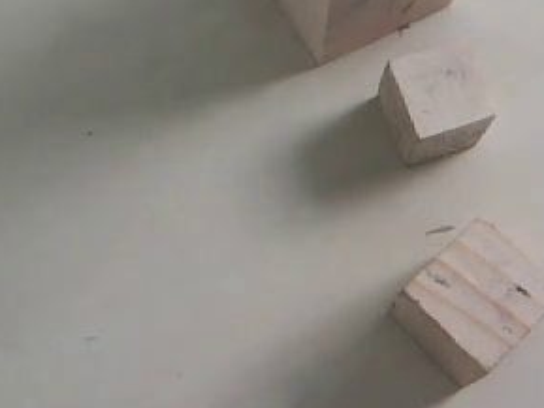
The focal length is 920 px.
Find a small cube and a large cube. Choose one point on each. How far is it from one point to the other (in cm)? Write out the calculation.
Small cube: pixel (479, 296), depth: about 38.2 cm
Large cube: pixel (345, 2), depth: about 39.9 cm
Offset in the image plane: about 13.8 cm
Depth offset = 39.9 - 38.2 = 1.7 cm
Straight-line distance = sqrt(offset in the image plane^2 + depth offset^2) = sqrt(13.8^2 + 1.7^2) = 13.9 cm
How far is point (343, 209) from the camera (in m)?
0.434
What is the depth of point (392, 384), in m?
0.418
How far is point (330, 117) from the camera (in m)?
0.444
